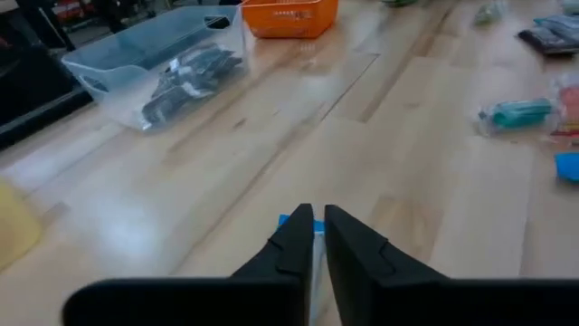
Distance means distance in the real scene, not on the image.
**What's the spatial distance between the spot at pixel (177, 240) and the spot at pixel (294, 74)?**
~10.3 inches

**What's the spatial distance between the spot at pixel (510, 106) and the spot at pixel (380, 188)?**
~5.4 inches

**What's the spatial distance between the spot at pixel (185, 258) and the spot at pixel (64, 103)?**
~14.4 inches

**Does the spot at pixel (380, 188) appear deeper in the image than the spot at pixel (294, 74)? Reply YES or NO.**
NO

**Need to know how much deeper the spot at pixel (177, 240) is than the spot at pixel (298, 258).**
~5.9 inches

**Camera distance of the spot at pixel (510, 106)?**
~9.6 inches

